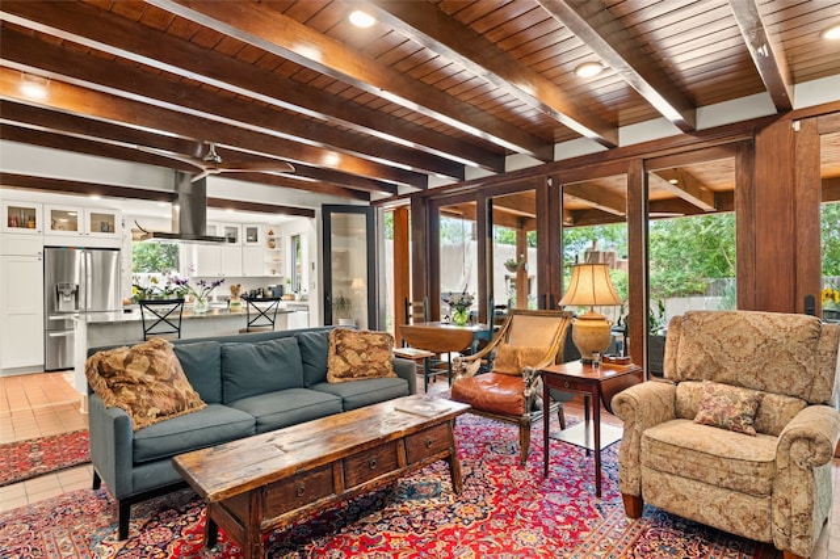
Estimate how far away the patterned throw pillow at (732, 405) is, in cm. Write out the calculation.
Edges: (699, 401), (757, 414)
True size ≈ 28.7 cm
Size in pixels = sqrt((757 - 699)^2 + (414 - 401)^2) = 59 px
Focal length ≈ 470 px
Depth = focal length * true size / size in pixels = 470 * 28.7 / 59 = 228.6 cm
